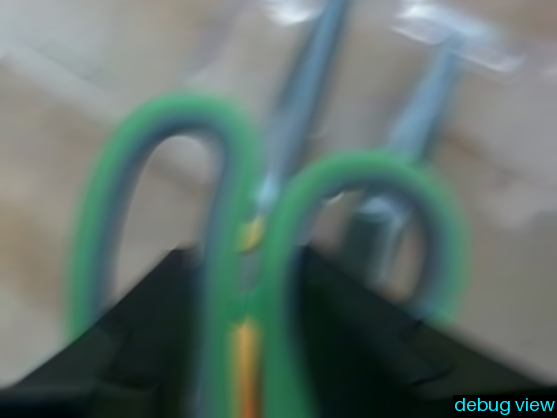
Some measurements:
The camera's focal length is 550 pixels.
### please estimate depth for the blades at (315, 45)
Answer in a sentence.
In this image, the depth of the blades at (315, 45) is roughly 165 millimeters.

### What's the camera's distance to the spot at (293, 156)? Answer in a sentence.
Relative to the camera, the spot at (293, 156) sits at a depth of 169 millimeters.

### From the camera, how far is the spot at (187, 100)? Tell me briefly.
The scene depth at the spot at (187, 100) is 103 millimeters.

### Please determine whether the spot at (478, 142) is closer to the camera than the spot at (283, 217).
nope

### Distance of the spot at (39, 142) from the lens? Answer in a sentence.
The z-distance from the camera to the spot at (39, 142) is 190 millimeters.

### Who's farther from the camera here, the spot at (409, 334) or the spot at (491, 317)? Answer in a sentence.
Between the spot at (409, 334) and the spot at (491, 317), the greater distance from the camera belongs to the spot at (491, 317).

